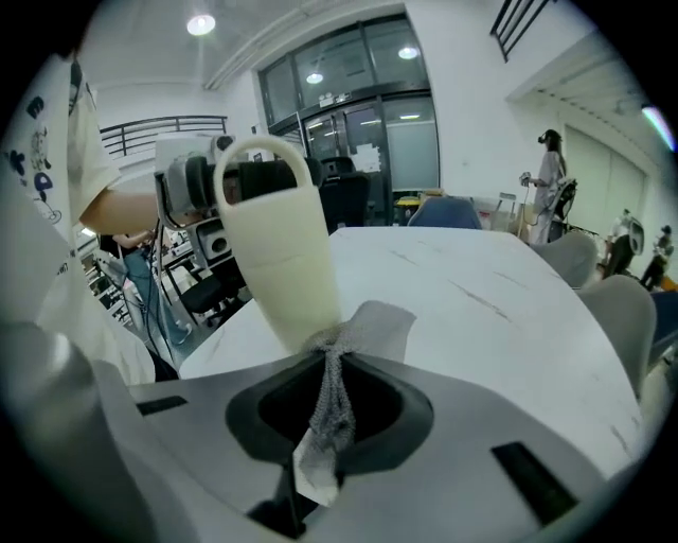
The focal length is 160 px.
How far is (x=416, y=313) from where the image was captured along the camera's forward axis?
0.22 m

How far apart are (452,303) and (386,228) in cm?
43.9

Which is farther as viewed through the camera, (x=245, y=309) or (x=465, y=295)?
(x=245, y=309)

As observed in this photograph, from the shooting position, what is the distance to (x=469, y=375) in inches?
4.93

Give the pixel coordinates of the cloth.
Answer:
(371,322)

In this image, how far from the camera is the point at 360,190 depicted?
108.1 centimetres

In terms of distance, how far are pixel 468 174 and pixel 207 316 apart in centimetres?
399.3

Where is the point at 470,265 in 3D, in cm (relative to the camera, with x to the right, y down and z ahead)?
(30.0, -2.1, 29.2)

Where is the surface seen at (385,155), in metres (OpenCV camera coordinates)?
(0.887, -2.146, 2.407)

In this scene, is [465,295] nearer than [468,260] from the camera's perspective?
Yes

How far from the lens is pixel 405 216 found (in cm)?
259.3

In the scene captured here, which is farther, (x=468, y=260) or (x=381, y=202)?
(x=381, y=202)

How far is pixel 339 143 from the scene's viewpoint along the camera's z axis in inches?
101.39

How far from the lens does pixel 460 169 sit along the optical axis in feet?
6.05

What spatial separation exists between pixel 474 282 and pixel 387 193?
3.06 metres

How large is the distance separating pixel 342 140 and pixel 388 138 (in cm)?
85.7

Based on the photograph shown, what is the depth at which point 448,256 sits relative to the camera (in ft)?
1.13

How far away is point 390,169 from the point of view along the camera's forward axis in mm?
2525
